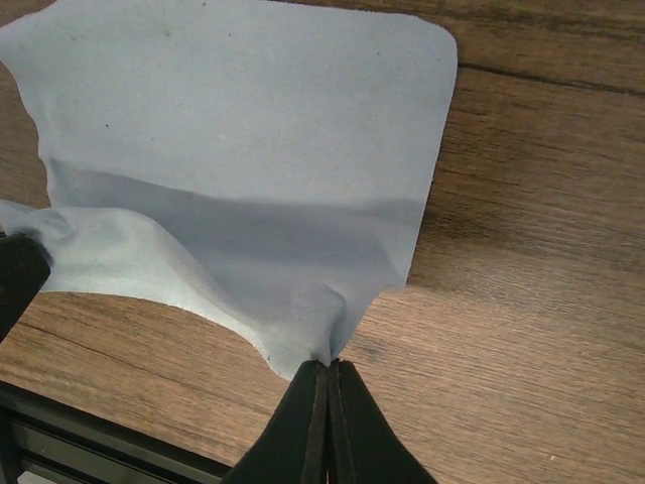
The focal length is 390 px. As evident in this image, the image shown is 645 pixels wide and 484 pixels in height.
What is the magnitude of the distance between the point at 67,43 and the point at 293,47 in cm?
7.2

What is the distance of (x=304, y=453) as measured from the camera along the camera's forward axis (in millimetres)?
57

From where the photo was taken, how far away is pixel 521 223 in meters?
0.106

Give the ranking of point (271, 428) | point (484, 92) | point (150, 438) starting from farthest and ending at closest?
1. point (150, 438)
2. point (484, 92)
3. point (271, 428)

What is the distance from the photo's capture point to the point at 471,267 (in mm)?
115

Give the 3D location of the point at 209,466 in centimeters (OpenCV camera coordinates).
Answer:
(-5.2, 10.5, 18.2)

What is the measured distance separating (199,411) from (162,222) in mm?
89

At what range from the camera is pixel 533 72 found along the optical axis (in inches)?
3.66

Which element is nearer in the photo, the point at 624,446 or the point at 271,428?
the point at 271,428

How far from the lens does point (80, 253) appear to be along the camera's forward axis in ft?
0.421

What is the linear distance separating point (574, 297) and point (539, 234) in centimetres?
2.2

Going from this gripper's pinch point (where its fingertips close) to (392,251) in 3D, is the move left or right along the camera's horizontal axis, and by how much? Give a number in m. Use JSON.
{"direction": "right", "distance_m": 0.020}

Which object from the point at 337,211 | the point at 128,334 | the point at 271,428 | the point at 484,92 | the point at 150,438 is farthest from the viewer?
the point at 150,438

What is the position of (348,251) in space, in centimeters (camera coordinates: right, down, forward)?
(0.9, 0.3, 12.1)

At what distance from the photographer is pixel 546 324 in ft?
0.377

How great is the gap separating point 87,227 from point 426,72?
0.111 meters

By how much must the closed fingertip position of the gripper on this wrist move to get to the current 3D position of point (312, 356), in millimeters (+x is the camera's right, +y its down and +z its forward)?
(-3, -6, 2)

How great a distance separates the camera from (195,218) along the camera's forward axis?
0.132 m

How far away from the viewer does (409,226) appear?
0.115 metres

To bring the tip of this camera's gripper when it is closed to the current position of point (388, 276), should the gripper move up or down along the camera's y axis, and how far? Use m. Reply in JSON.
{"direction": "up", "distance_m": 0.024}

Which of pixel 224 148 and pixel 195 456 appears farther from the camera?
pixel 195 456

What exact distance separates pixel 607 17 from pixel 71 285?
0.168 meters

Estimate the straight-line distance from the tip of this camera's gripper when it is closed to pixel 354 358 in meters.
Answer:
0.044

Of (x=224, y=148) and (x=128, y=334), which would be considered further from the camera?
(x=128, y=334)

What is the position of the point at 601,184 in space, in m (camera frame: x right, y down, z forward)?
(0.070, -0.015, 0.098)

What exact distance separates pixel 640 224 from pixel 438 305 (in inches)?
2.19

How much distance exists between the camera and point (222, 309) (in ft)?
0.425
